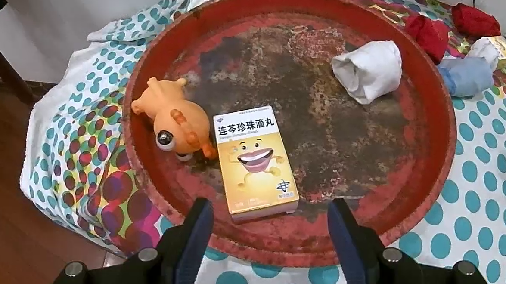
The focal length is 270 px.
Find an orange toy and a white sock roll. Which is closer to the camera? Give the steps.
Orange toy: at (172, 125), depth ≈ 18.8 cm
White sock roll: at (368, 69), depth ≈ 22.8 cm
Comparison: 18.8 < 22.8
Closer: orange toy
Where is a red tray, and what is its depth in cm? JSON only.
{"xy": [437, 153], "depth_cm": 20.9}
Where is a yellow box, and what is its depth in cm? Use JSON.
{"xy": [256, 162], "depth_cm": 19.5}
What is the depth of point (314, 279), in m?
0.18
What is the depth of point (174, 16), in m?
0.41
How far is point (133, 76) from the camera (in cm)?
23.1
